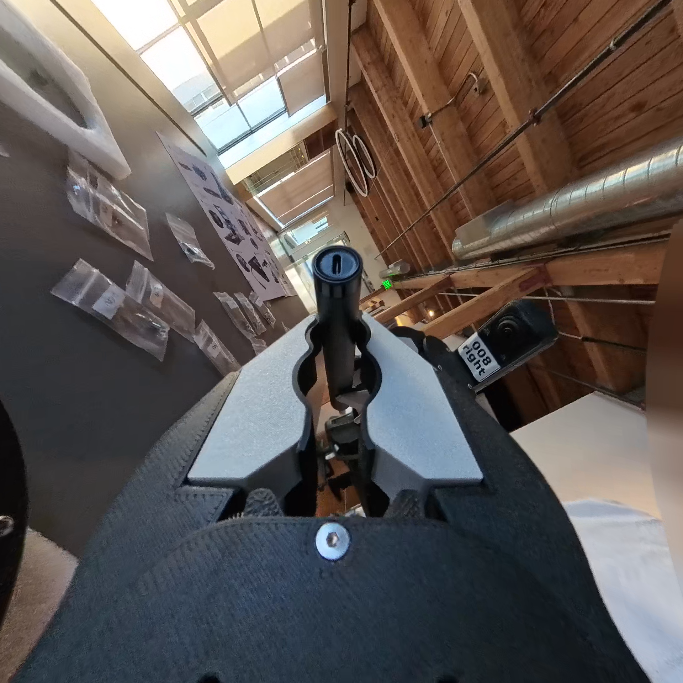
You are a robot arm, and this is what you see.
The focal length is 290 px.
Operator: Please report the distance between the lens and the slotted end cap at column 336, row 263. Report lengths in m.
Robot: It's about 0.10 m away.
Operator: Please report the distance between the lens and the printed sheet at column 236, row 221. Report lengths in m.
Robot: It's about 0.55 m away.
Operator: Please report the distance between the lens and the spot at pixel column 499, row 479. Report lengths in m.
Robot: It's about 0.06 m away.
